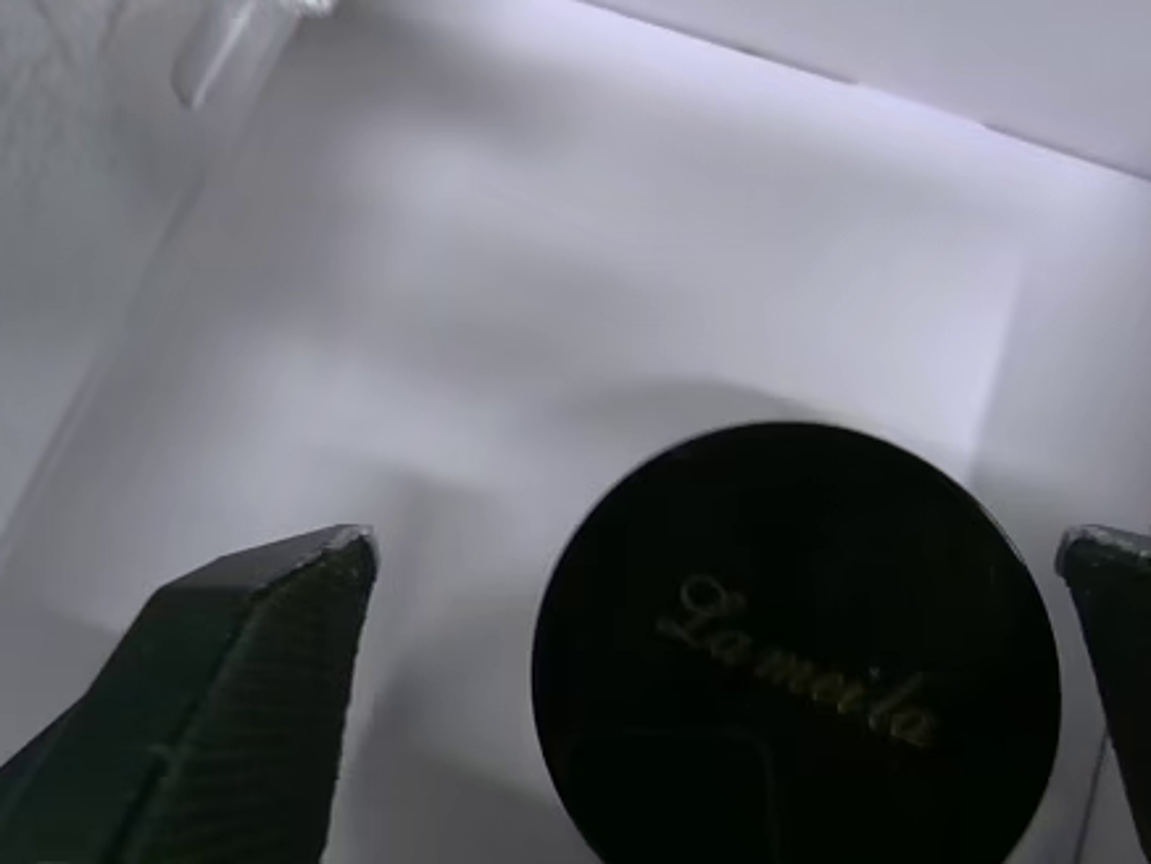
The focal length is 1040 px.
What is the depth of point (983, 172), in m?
0.139
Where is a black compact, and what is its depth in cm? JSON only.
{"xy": [799, 667], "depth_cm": 8.4}
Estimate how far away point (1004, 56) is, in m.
0.131
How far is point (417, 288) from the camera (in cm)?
13.1
